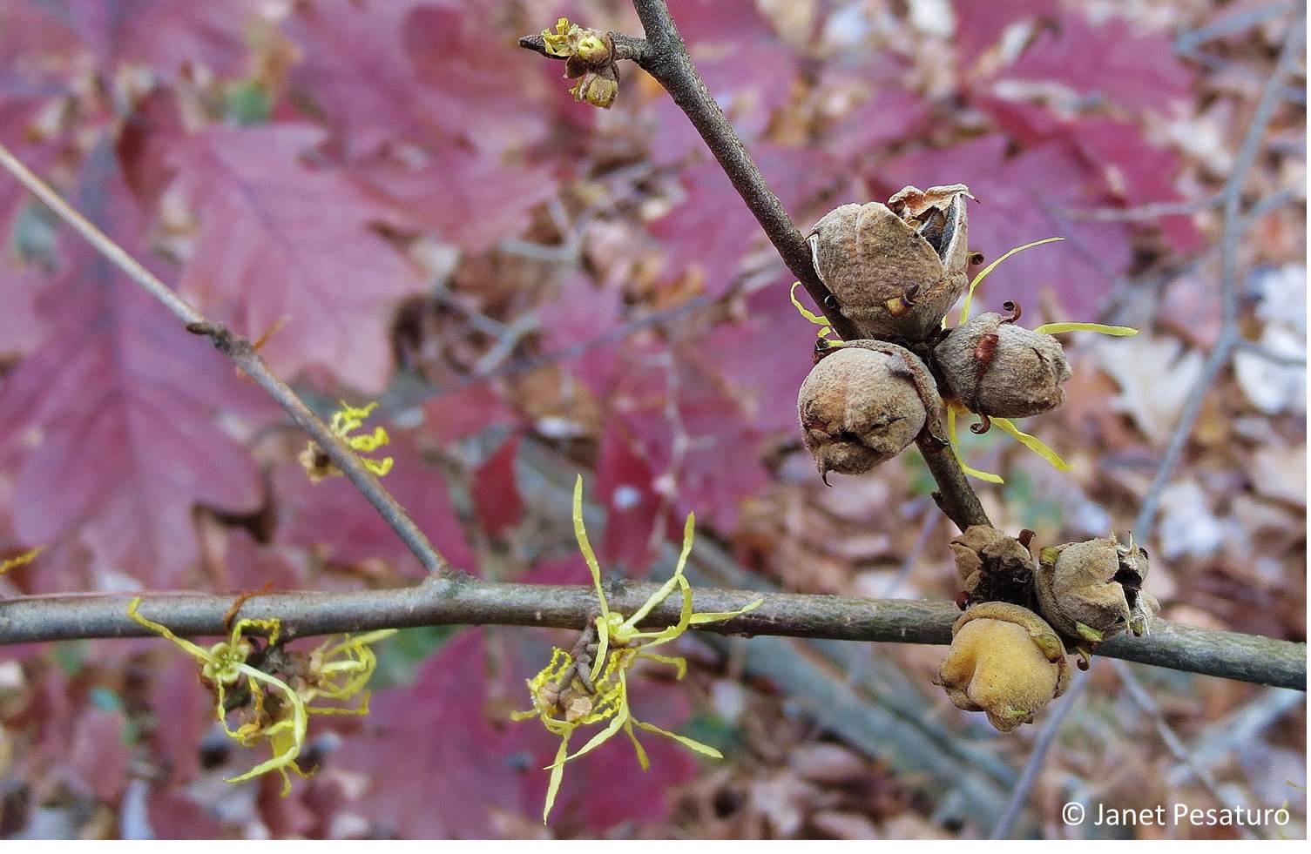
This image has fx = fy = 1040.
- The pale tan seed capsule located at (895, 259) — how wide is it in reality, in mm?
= 11
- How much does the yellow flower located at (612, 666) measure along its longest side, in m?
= 0.029
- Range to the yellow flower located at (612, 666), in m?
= 0.092
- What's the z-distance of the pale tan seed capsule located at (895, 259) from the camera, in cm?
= 8.1
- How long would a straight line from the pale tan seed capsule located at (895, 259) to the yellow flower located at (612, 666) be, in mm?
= 42
